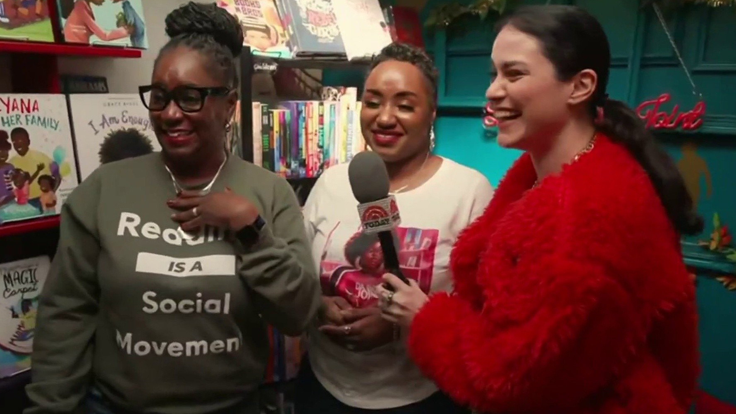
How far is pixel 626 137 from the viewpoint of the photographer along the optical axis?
941mm

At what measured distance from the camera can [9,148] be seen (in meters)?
1.41

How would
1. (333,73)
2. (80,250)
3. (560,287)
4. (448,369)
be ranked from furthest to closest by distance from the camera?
(333,73) → (80,250) → (448,369) → (560,287)

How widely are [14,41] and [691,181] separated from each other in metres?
2.31

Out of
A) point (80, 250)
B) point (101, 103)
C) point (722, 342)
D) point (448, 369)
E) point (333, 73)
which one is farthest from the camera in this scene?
point (333, 73)

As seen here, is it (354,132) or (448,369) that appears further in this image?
(354,132)

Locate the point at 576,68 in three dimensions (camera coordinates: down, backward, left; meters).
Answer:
(-0.21, -0.91, -0.32)

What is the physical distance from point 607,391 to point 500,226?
0.30 m

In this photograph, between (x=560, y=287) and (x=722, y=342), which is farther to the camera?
(x=722, y=342)

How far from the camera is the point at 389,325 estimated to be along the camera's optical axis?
1246 mm

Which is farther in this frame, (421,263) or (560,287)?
(421,263)

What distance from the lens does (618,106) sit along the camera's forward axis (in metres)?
0.98

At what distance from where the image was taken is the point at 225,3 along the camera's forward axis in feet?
6.59

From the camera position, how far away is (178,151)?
113 cm

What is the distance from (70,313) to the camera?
1.13 metres

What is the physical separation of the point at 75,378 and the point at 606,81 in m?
1.09

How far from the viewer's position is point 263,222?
1115mm

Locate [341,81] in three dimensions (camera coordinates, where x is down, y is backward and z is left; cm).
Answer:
(-58, -278, 12)

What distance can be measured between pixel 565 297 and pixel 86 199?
89 centimetres

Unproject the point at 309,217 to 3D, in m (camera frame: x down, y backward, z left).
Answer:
(0.02, -1.42, 0.14)

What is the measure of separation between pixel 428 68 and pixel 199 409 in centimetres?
89

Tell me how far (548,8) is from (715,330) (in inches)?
76.6

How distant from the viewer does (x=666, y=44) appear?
231cm
